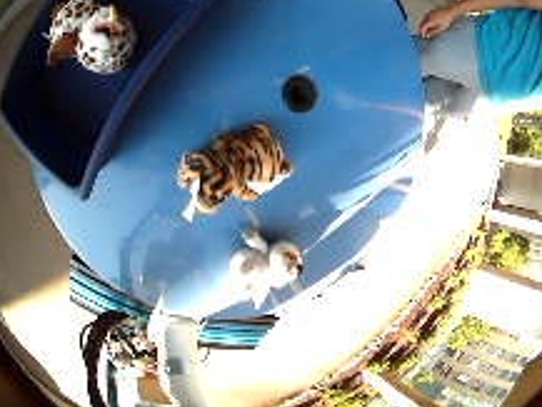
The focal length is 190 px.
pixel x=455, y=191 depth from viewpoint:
270.0 cm.
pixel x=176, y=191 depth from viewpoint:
29.5 cm.
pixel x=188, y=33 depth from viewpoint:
20.0 cm.
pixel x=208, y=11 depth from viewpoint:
19.1 cm.
